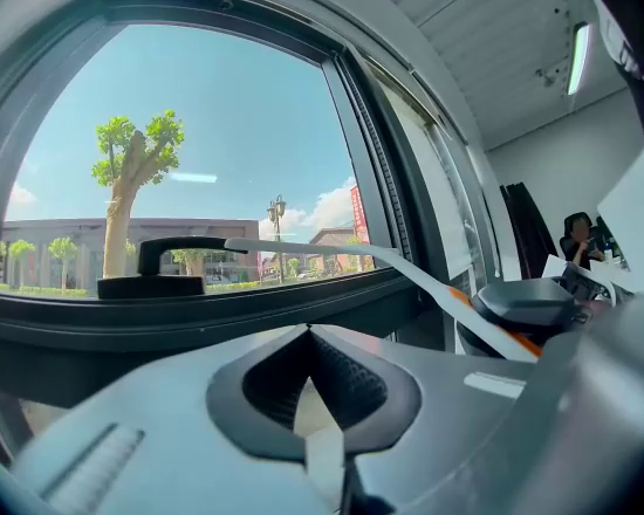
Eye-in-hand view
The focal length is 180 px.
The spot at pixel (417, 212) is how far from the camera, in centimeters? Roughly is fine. 32 cm.
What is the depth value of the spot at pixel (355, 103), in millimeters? Around 348 mm.
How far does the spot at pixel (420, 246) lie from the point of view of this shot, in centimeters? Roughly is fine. Its depth is about 32 cm.
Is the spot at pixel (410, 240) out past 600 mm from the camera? No
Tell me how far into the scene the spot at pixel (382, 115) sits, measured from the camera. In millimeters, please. Approximately 335 mm.
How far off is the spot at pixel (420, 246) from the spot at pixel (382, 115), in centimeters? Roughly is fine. Looks like 32 cm.
